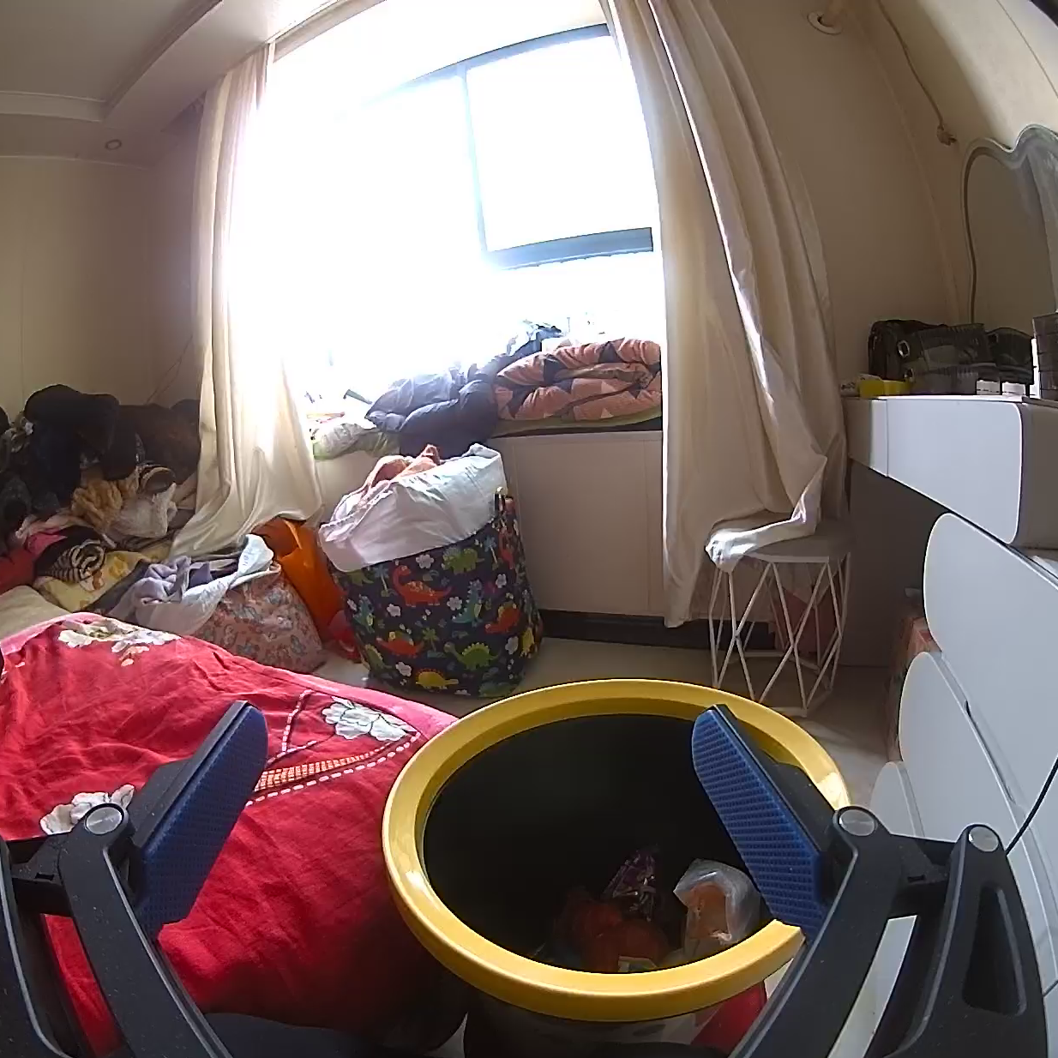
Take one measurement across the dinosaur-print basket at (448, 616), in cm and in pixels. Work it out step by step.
True size ≈ 49.7 cm
Opposite edges: (357, 642), (528, 585)
Size in the image = √((528 − 357)² + (642 − 585)²) = 180 px
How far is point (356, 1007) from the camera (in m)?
0.214
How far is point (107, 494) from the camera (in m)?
1.471
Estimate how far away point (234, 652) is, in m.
1.409
